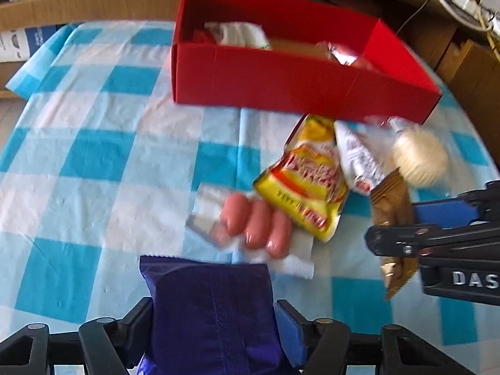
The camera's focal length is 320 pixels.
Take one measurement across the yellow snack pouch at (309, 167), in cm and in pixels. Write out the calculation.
Physical size ≈ 6.3 cm
Opposite edges: (284, 149), (346, 195)
Apparent size = √((346 - 284)² + (195 - 149)²) = 77 px
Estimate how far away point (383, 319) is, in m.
0.211
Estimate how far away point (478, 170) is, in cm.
30.5
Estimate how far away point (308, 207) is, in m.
0.228
